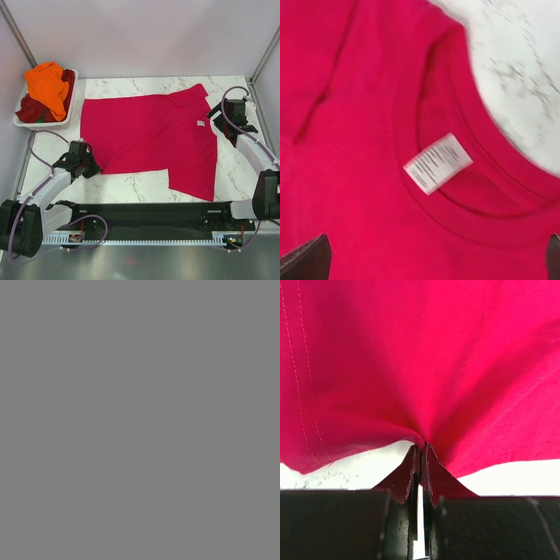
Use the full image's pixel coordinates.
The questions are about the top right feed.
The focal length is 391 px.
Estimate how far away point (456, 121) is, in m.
0.28
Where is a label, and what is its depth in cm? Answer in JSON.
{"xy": [438, 163], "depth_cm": 28.3}
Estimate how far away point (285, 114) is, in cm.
34.7
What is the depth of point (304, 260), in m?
0.12
